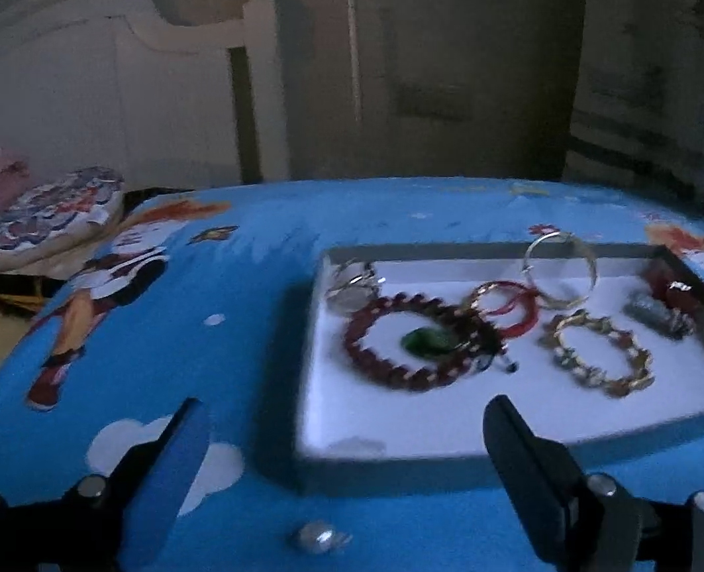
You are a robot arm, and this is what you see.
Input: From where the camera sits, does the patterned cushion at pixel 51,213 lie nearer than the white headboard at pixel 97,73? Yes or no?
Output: Yes
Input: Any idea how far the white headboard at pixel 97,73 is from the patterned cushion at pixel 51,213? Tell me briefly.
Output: Approximately 48.0 centimetres.
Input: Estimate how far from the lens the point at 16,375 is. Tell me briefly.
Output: The depth is 22.0 centimetres.
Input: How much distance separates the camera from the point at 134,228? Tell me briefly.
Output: That's 41.0 centimetres.
